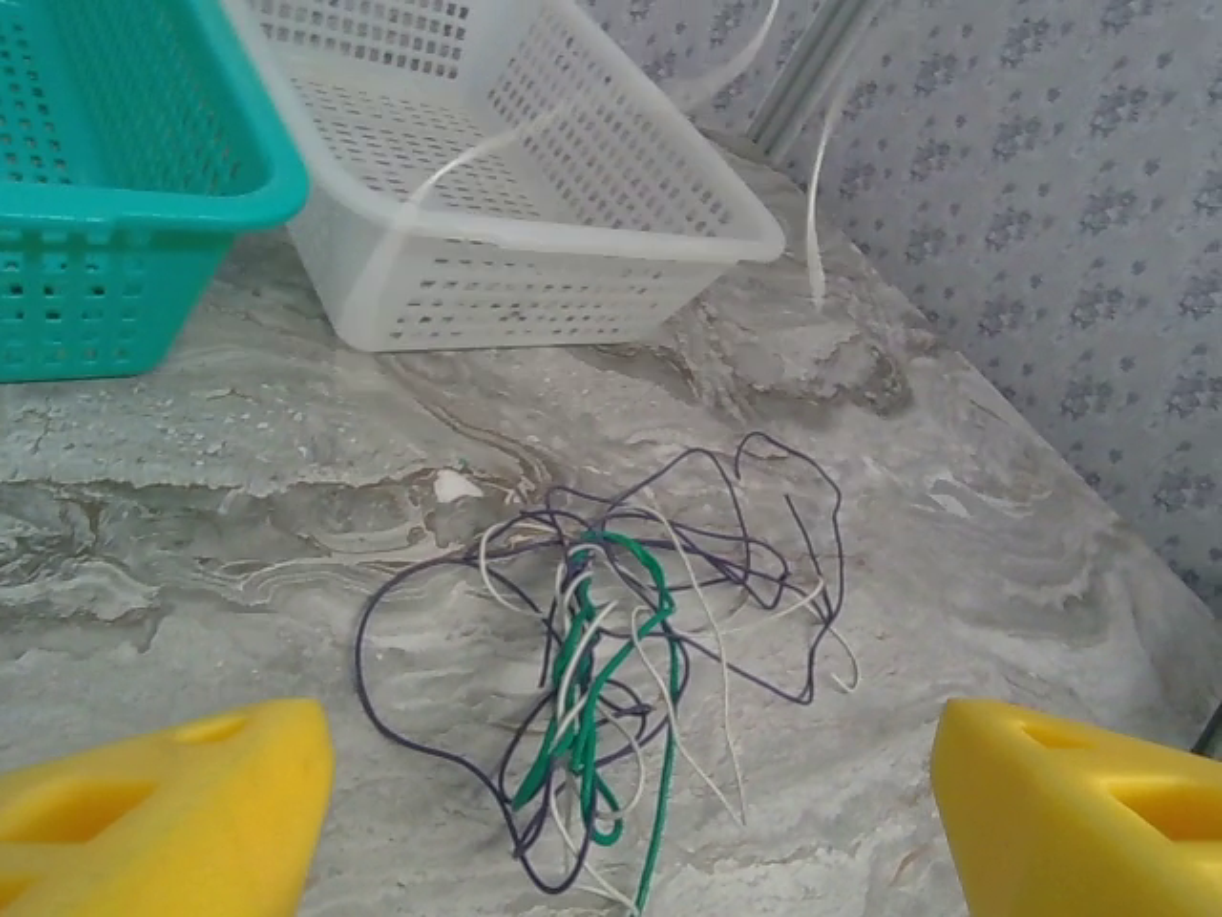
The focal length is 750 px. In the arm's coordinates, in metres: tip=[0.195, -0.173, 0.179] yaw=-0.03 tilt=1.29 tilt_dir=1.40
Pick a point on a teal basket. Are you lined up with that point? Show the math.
Teal basket: at (146, 148)
Going straight down, the gripper lands: below the image
Error right in the image ~ -0.172 m
Error up in the image ~ 0.280 m
Image right, in the arm's axes = (cos(yaw), sin(yaw)) = (cos(-0.03), sin(-0.03)) = (1.000, -0.030)
Image up, in the arm's axes = (-sin(yaw), cos(yaw)) = (0.030, 1.000)
Move = error right * image right + error up * image up = -0.172 * (1.000, -0.030) + 0.280 * (0.030, 1.000) = (-0.164, 0.285) m
Target = tip + move = (0.195, -0.173) + (-0.164, 0.285) = (0.031, 0.112) m
Length of the move = sqrt((-0.164)**2 + 0.285**2) = 0.329 m
Lined up (within 0.02 m)? 0.329 >= 0.02, so no
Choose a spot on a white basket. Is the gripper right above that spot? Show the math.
White basket: at (579, 234)
Going straight down, the gripper lands: below the image
Error right in the image ~ 0.008 m
Error up in the image ~ 0.247 m
Image right, in the arm's axes = (cos(yaw), sin(yaw)) = (cos(-0.03), sin(-0.03)) = (1.000, -0.030)
Image up, in the arm's axes = (-sin(yaw), cos(yaw)) = (0.030, 1.000)
Move = error right * image right + error up * image up = 0.008 * (1.000, -0.030) + 0.247 * (0.030, 1.000) = (0.015, 0.247) m
Target = tip + move = (0.195, -0.173) + (0.015, 0.247) = (0.210, 0.074) m
Length of the move = sqrt(0.015**2 + 0.247**2) = 0.247 m
Lined up (within 0.02 m)? 0.247 >= 0.02, so no
